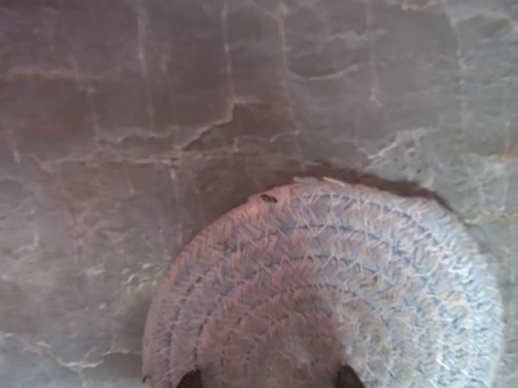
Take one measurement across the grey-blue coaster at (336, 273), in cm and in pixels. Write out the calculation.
Physical span ≈ 10.9 cm
Edges: (145, 331), (502, 336)
Apparent span = sqrt((502 - 145)^2 + (336 - 331)^2) = 357 px
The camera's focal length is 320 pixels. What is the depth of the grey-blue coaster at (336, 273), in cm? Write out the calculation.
Depth = focal length * physical span / apparent span = 320 * 10.9 / 357 = 9.8 cm
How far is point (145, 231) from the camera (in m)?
0.09
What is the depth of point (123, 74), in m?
0.08
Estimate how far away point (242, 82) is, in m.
0.08
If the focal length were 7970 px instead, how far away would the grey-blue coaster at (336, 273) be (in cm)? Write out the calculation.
Depth = focal length * physical span / apparent span = 7970 * 10.9 / 357 = 243.3 cm
